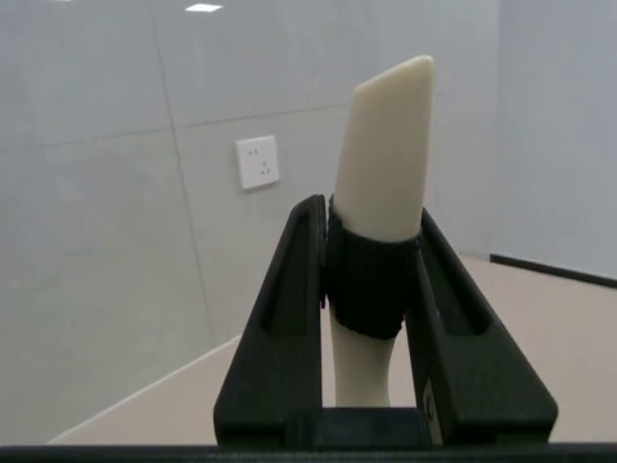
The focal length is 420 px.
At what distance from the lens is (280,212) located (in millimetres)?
732

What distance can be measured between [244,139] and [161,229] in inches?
7.23

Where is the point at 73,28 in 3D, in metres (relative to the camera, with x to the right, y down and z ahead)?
(-0.262, -0.227, 0.487)

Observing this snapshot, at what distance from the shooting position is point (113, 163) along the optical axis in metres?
0.541

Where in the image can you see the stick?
[388, 129]

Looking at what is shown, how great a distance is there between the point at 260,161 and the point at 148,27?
9.38 inches

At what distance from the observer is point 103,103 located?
51.8 centimetres

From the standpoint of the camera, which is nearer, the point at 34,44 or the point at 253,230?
the point at 34,44

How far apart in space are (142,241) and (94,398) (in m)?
0.235

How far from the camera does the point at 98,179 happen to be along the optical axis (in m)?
0.533

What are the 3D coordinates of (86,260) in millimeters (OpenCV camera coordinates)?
(-282, 37, 551)

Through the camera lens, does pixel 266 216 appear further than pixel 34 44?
Yes

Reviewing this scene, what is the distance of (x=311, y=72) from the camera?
709 mm

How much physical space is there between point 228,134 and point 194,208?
121 millimetres

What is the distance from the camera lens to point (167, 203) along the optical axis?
60.0cm

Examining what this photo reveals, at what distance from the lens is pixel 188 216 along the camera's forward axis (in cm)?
62.4

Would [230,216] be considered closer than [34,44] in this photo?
No

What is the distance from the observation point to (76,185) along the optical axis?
521 mm
